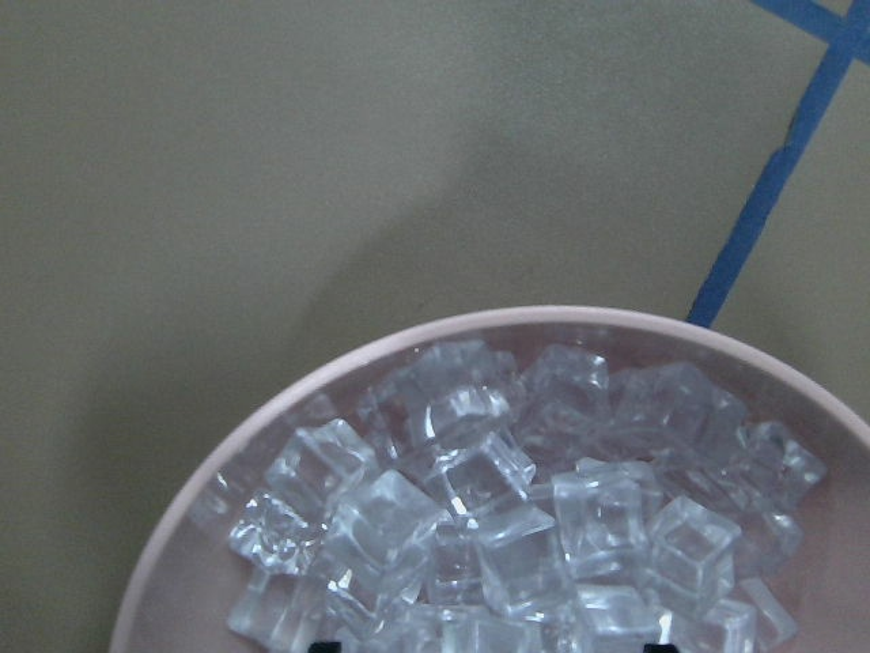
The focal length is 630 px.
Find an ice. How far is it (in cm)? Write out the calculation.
Pixel: (600, 516)
Opposite edges: (594, 476), (608, 577)
Apparent size = sqrt((608 - 594)^2 + (577 - 476)^2) = 102 px
Real size ≈ 2.9 cm
Distance = focal length * real size / apparent size = 630 * 2.9 / 102 = 17.9 cm
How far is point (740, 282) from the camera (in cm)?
23.1
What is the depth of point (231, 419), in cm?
23.4
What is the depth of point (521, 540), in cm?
17.8
